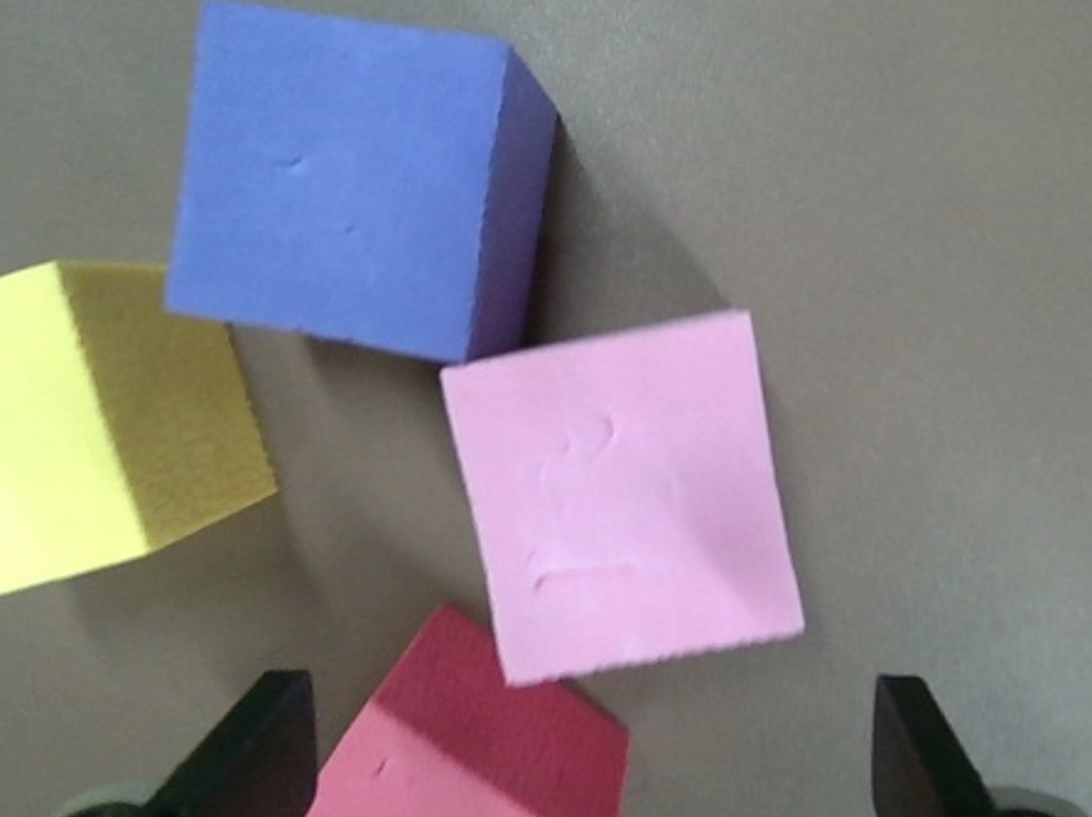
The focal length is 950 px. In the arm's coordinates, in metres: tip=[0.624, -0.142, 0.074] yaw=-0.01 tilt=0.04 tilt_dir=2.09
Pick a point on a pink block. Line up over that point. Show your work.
Pink block: pixel (622, 494)
Where the gripper would land: (601, 685)
Error right in the image: about 0.005 m
Error up in the image: about 0.038 m
Image right, in the arm's axes = (cos(yaw), sin(yaw)) = (cos(-0.01), sin(-0.01)) = (1.000, -0.010)
Image up, in the arm's axes = (-sin(yaw), cos(yaw)) = (0.010, 1.000)
Move = error right * image right + error up * image up = 0.005 * (1.000, -0.010) + 0.038 * (0.010, 1.000) = (0.005, 0.038) m
Target = tip + move = (0.624, -0.142) + (0.005, 0.038) = (0.629, -0.104) m
Length of the move = sqrt(0.005^2 + 0.038^2) = 0.038 m
Lined up before the move (within 0.02 m)? 0.038 >= 0.02, so no
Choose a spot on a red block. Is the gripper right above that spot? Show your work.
Red block: pixel (445, 805)
Where the gripper would land: (601, 685)
Error right in the image: about -0.032 m
Error up in the image: about -0.024 m
Image right, in the arm's axes = (cos(yaw), sin(yaw)) = (cos(-0.01), sin(-0.01)) = (1.000, -0.010)
Image up, in the arm's axes = (-sin(yaw), cos(yaw)) = (0.010, 1.000)
Move = error right * image right + error up * image up = -0.032 * (1.000, -0.010) + (-0.024) * (0.010, 1.000) = (-0.032, -0.024) m
Target = tip + move = (0.624, -0.142) + (-0.032, -0.024) = (0.592, -0.166) m
Length of the move = sqrt((-0.032)^2 + (-0.024)^2) = 0.040 m
Lined up (within 0.02 m)? 0.040 >= 0.02, so no
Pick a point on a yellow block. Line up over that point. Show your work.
Yellow block: pixel (38, 440)
Where the gripper would land: (601, 685)
Error right in the image: about -0.108 m
Error up in the image: about 0.050 m
Image right, in the arm's axes = (cos(yaw), sin(yaw)) = (cos(-0.01), sin(-0.01)) = (1.000, -0.010)
Image up, in the arm's axes = (-sin(yaw), cos(yaw)) = (0.010, 1.000)
Move = error right * image right + error up * image up = -0.108 * (1.000, -0.010) + 0.050 * (0.010, 1.000) = (-0.107, 0.051) m
Target = tip + move = (0.624, -0.142) + (-0.107, 0.051) = (0.517, -0.091) m
Length of the move = sqrt((-0.107)^2 + 0.051^2) = 0.119 m
Lined up before the move (within 0.02 m)? 0.119 >= 0.02, so no
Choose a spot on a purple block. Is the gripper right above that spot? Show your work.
Purple block: pixel (357, 180)
Where the gripper would land: (601, 685)
Error right in the image: about -0.044 m
Error up in the image: about 0.098 m
Image right, in the arm's axes = (cos(yaw), sin(yaw)) = (cos(-0.01), sin(-0.01)) = (1.000, -0.010)
Image up, in the arm's axes = (-sin(yaw), cos(yaw)) = (0.010, 1.000)
Move = error right * image right + error up * image up = -0.044 * (1.000, -0.010) + 0.098 * (0.010, 1.000) = (-0.043, 0.098) m
Target = tip + move = (0.624, -0.142) + (-0.043, 0.098) = (0.581, -0.044) m
Length of the move = sqrt((-0.043)^2 + 0.098^2) = 0.107 m
Lined up (within 0.02 m)? 0.107 >= 0.02, so no
